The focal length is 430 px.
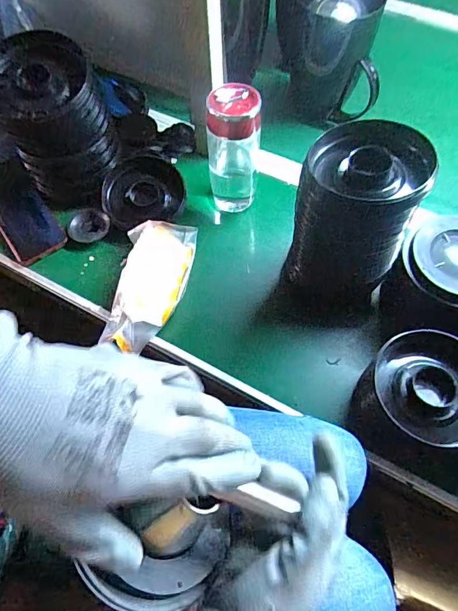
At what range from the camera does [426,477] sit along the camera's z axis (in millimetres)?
469

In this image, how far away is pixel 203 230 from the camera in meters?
0.649

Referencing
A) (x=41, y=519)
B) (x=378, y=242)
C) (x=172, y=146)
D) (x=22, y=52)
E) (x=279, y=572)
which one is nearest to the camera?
(x=41, y=519)

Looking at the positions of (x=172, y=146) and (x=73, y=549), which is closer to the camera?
(x=73, y=549)

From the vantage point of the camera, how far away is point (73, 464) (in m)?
0.199

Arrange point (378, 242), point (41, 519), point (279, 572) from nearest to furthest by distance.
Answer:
point (41, 519)
point (279, 572)
point (378, 242)

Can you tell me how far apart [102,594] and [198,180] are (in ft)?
1.917

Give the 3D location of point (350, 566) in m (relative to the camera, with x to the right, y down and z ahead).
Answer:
(0.101, 0.217, 0.355)

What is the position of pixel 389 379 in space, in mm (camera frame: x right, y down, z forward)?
(174, 80, 462)

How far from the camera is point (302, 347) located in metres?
0.546

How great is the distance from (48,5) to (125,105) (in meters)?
0.184

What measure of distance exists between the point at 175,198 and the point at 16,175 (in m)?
0.288

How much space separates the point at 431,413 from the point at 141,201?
47.6cm

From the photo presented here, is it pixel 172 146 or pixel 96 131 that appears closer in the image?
pixel 96 131

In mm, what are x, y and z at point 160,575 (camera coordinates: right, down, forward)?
(-44, 171, 271)

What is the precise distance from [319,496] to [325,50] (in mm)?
708

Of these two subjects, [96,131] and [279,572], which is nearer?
[279,572]

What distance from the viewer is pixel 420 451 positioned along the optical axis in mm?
475

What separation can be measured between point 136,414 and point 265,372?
341 mm

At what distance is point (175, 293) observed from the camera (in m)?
0.543

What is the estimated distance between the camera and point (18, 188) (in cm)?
74.6

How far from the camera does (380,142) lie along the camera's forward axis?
44.7 centimetres

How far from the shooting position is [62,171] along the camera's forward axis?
616mm
